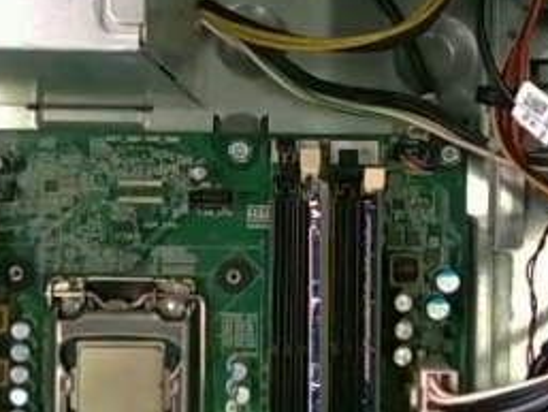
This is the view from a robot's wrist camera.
Operator: Estimate the distance that separates point (210, 62) and the processor socket at pixel (120, 393). [millimeters]
Robot: ~118 millimeters
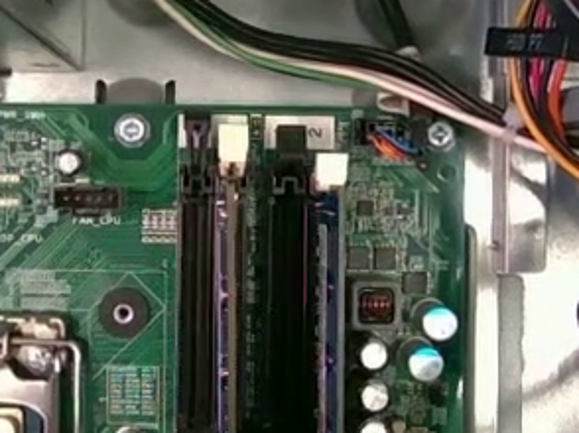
Operator: Estimate the distance that separates point (357, 365) and point (205, 304). [millimeters]
Robot: ~37 millimeters
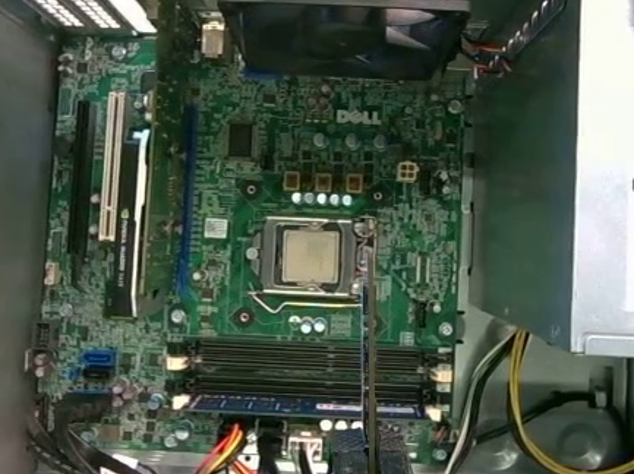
Operator: Estimate the distance that separates the green motherboard at pixel (232, 148) and the square metal processor at pixel (303, 253). [millimeters]
Robot: ~75 millimeters
